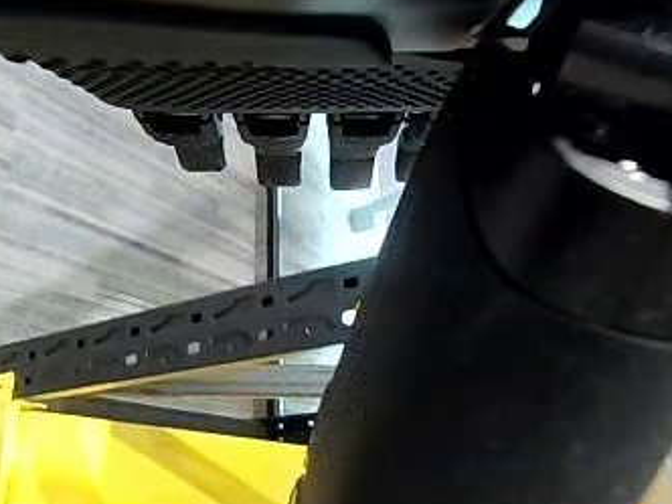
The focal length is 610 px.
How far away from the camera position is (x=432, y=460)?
82 millimetres

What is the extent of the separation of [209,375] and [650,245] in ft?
1.240

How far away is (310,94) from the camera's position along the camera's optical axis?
9.1 centimetres

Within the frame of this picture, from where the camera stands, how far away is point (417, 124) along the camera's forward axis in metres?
0.130

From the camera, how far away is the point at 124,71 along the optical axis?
80 mm

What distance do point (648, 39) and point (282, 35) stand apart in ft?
0.116

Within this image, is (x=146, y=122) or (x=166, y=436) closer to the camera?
(x=146, y=122)

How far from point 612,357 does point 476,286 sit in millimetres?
17

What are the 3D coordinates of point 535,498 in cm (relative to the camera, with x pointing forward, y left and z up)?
(8.0, -2.5, -3.2)

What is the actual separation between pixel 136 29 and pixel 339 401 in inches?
2.31

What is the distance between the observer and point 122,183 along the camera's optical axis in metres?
0.868

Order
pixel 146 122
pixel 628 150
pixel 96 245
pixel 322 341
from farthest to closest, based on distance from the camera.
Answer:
pixel 96 245, pixel 322 341, pixel 146 122, pixel 628 150

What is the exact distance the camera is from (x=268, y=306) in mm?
388

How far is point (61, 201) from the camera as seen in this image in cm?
76.8

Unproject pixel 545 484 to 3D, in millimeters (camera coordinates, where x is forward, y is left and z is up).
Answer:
(79, -26, -29)

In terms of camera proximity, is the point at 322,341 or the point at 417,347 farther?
the point at 322,341

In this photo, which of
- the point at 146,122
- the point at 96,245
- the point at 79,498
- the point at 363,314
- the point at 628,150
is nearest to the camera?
the point at 628,150

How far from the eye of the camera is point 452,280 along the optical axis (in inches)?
2.81

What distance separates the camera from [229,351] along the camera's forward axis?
0.390m

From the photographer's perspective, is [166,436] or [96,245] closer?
[166,436]

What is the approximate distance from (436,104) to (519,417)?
0.044 meters

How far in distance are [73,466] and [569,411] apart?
0.515 m

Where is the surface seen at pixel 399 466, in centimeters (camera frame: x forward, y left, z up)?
(8.5, -0.8, -2.9)
